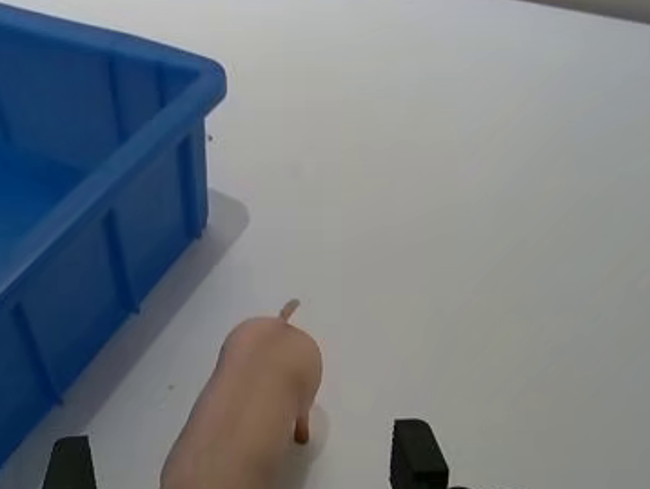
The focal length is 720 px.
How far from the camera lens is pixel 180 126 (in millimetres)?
241

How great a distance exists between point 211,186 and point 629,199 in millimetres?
184

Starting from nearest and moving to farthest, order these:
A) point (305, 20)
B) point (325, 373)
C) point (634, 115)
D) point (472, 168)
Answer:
point (325, 373) → point (472, 168) → point (634, 115) → point (305, 20)

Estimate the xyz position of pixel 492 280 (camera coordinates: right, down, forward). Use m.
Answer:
(0.065, 0.015, 0.294)

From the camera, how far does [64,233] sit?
19.9 cm

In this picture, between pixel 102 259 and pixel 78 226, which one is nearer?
pixel 78 226

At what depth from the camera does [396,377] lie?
25.8 cm

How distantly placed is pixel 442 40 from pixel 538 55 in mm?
53

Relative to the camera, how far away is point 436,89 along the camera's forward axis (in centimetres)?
39.2

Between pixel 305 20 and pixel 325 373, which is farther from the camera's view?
pixel 305 20

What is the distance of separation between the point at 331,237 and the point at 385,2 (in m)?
0.218

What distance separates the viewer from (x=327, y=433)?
239 mm

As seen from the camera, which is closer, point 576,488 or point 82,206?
point 82,206

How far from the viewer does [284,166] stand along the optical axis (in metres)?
0.340

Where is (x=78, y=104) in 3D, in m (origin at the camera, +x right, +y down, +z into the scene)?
(-0.105, -0.060, 0.297)

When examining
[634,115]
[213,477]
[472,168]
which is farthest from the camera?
[634,115]

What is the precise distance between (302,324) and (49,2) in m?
0.312

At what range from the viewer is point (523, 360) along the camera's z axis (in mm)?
267

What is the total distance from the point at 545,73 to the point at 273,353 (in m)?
0.275

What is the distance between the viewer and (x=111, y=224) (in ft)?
0.747

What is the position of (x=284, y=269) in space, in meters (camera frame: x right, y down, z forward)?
(-0.017, 0.010, 0.291)

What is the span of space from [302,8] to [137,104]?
0.664 ft

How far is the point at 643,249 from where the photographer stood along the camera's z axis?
31.1cm
